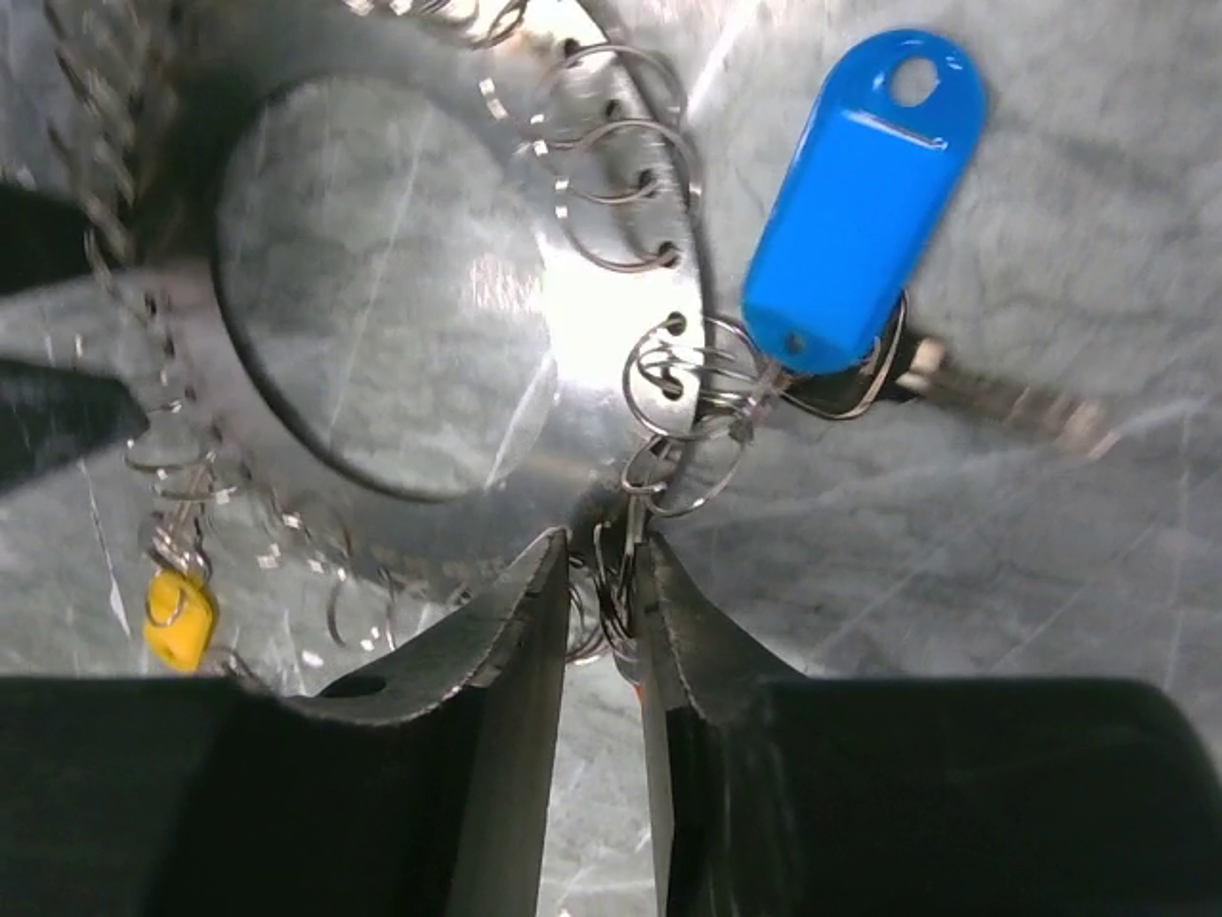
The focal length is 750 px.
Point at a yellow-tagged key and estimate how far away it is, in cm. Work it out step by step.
Pixel: (180, 610)
Edges: (145, 608), (211, 635)
Span in pixels = √((211 - 145)² + (635 - 608)²) = 71 px
Real span ≈ 2.2 cm
Depth = focal length × real span / span in pixels = 750 × 2.2 / 71 = 23.2 cm
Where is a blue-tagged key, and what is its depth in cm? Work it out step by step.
Pixel: (875, 167)
Edges: (791, 166), (928, 234)
Span in pixels = √((928 - 791)² + (234 - 166)²) = 153 px
Real span ≈ 2.1 cm
Depth = focal length × real span / span in pixels = 750 × 2.1 / 153 = 10.3 cm
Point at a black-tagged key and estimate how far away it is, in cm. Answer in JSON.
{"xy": [909, 363], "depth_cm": 11.6}
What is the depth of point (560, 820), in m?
0.200
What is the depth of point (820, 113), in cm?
10.3
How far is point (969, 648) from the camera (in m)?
0.132
